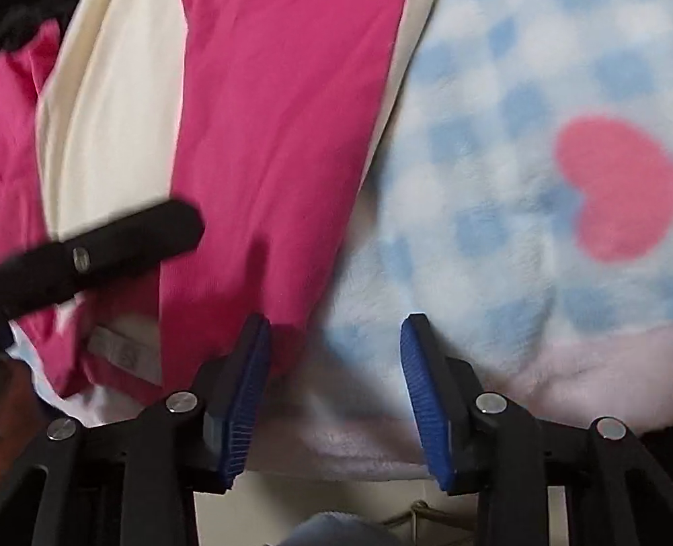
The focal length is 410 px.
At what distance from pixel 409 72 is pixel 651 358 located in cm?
11.7

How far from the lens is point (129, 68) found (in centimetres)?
25.9

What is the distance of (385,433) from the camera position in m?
0.128

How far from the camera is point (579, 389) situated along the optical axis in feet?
0.324

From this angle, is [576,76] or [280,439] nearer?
[576,76]

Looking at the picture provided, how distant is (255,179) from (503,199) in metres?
0.084

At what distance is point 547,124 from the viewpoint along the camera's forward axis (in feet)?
0.318

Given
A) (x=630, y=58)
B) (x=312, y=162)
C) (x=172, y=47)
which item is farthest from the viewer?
(x=172, y=47)

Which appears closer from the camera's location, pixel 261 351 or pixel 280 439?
pixel 261 351

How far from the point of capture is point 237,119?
0.504 ft

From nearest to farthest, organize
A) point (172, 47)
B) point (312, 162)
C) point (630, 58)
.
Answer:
point (630, 58) < point (312, 162) < point (172, 47)

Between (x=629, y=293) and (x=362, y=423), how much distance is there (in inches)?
3.59

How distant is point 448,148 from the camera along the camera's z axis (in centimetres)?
11.6

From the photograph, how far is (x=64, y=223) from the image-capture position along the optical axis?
9.17 inches

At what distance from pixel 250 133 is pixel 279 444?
0.119 metres

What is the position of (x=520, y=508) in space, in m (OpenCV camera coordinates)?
(0.030, 0.040, 0.056)

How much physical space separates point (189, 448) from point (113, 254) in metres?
0.070

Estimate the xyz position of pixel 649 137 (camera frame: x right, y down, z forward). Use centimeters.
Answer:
(8.0, -3.1, 7.8)

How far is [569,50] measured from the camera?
0.296ft

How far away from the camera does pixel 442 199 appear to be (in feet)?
0.378

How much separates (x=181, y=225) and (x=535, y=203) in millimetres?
110

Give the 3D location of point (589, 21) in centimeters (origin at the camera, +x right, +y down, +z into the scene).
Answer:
(7.4, -6.9, 8.6)

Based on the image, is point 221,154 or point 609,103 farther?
point 221,154
